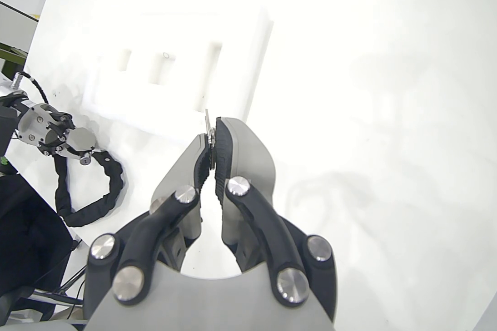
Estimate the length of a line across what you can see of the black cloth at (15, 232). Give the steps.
Actual size ≈ 33.0 cm
Edge pixels: (1, 176), (29, 285)
Size in pixels = √((29 − 1)² + (285 − 176)²) = 113 px
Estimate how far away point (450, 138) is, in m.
0.205
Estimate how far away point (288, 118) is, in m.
0.282
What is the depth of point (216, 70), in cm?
29.6
